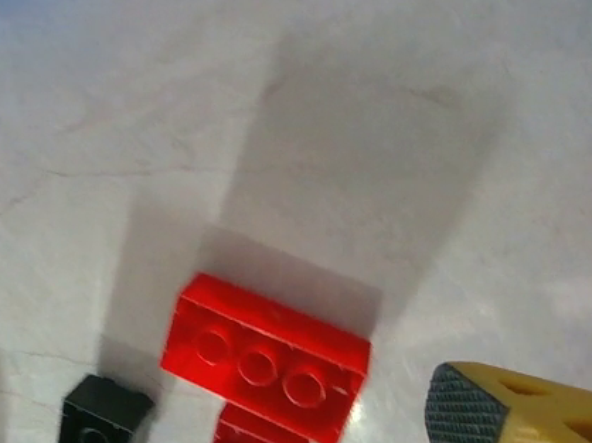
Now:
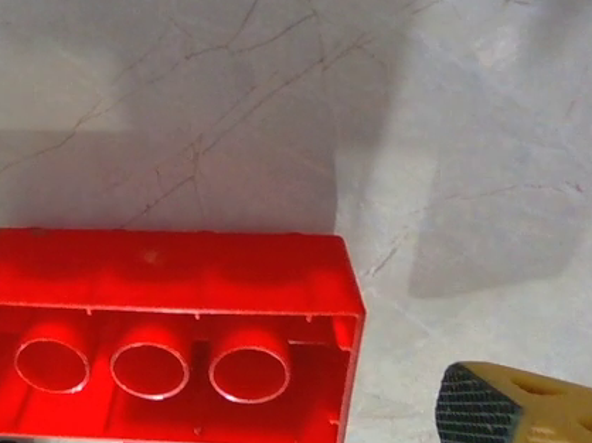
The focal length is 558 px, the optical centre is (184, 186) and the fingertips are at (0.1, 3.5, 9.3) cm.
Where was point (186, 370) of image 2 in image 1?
[274, 374]
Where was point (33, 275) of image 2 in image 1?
[222, 300]
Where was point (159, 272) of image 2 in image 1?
[279, 323]
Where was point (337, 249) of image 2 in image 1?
[361, 345]
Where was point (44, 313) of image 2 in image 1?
[221, 320]
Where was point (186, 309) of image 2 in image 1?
[287, 341]
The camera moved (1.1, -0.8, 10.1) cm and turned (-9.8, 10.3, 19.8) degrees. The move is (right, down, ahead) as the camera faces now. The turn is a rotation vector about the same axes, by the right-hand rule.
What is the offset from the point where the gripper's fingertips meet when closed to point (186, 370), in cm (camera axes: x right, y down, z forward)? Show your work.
Same point in image 1: (274, 374)
Lens distortion: small
With the camera's turn undone = (274, 374) rotated by (9.8, -10.3, -19.8) degrees = (212, 249)
Parallax in y = 249 - 370 = -121 px
Pixels from centre = 249 - 186 = 63 px
Depth = (focal length × move down - pixels from centre × move ahead) / parallax = (558 × (-0.8) - 63 × 10.1) / (-121) = (-446.4 - 636.3) / (-121) = -1082.7 / (-121) = 8.9 cm
Right of the camera = (x - centre x) × depth / focal length = (186 - 184) × 8.9 / 558 = 0.0 cm
Down from the camera = (y - centre y) × depth / focal length = (370 - 186) × 8.9 / 558 = 2.9 cm
From the fingertips = (right, down, depth) - fingertips = (0.0, 2.9, 8.9) - (0.1, 3.5, 9.3) = (-0.1, -0.6, -0.4) cm
Between the fingers? yes
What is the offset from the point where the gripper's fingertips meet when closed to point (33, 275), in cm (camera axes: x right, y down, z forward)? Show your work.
Same point in image 1: (222, 300)
Lens distortion: small
With the camera's turn undone = (222, 300) rotated by (9.8, -10.3, -19.8) degrees = (143, 202)
Parallax in x = 143 - 33 = 110 px
Pixels from centre = 143 - 184 = -41 px
Depth = (focal length × move right - pixels from centre × move ahead) / parallax = (558 × 1.1 - (-41) × 10.1) / 110 = (613.8 - (-414.1)) / 110 = 1027.9 / 110 = 9.3 cm
Right of the camera = (x - centre x) × depth / focal length = (33 - 184) × 9.3 / 558 = -2.5 cm
Down from the camera = (y - centre y) × depth / focal length = (275 - 186) × 9.3 / 558 = 1.5 cm
From the fingertips = (right, down, depth) - fingertips = (-2.5, 1.5, 9.3) - (0.1, 3.5, 9.3) = (-2.6, -2.0, 0.0) cm
Between the fingers? no
